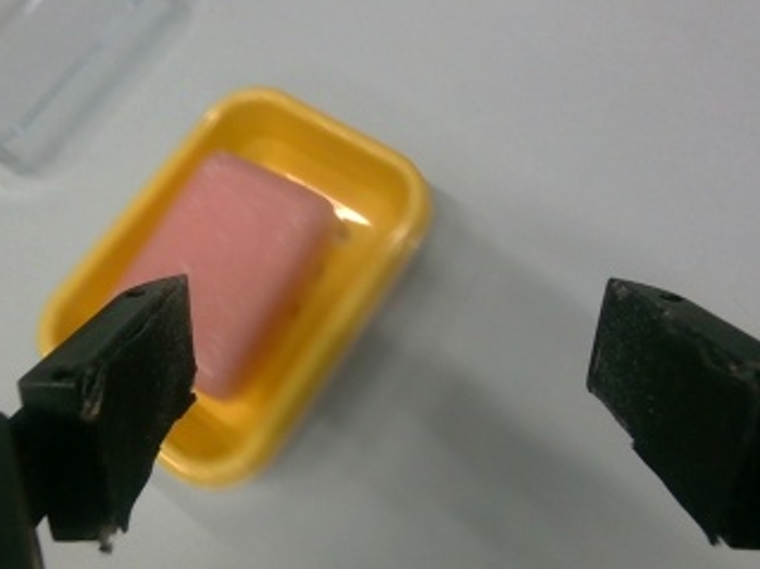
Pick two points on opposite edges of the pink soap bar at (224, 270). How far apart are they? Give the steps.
True size ≈ 5.2 cm
Edges: (157, 227), (281, 307)
Apparent size = √((281 - 157)² + (307 - 227)²) = 148 px
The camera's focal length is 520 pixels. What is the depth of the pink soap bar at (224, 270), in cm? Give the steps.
Distance from the camera = focal length · true size / apparent size = 520 · 5.2 / 148 = 18.3 cm
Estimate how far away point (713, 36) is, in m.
0.234
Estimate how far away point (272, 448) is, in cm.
15.8
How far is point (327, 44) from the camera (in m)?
0.250
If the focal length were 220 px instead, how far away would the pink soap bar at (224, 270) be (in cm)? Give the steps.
Distance from the camera = focal length · true size / apparent size = 220 · 5.2 / 148 = 7.7 cm
